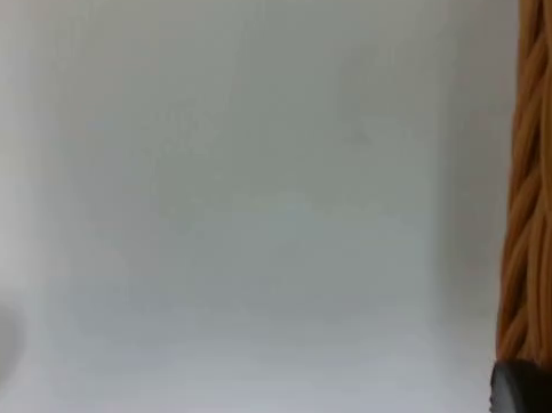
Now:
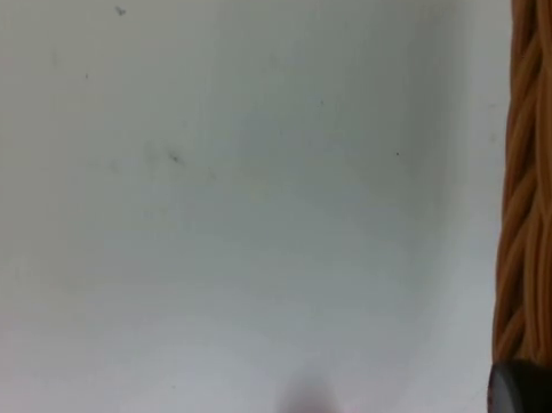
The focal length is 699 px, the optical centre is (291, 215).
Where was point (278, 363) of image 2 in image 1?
out of view
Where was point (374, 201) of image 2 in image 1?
out of view
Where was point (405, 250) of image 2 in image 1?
out of view
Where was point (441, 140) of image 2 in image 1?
out of view
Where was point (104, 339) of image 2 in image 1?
out of view
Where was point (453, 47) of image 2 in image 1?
out of view
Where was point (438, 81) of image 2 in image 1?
out of view
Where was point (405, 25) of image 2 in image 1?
out of view
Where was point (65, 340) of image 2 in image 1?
out of view
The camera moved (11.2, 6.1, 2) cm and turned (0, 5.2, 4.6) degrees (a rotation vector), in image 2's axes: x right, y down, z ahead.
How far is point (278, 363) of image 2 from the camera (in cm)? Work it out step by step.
Match in image 1: out of view, so can't triangulate
Depth by eye ≈ 31.8 cm
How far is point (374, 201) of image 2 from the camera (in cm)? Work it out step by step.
Match in image 1: out of view, so can't triangulate
Depth by eye ≈ 33.0 cm
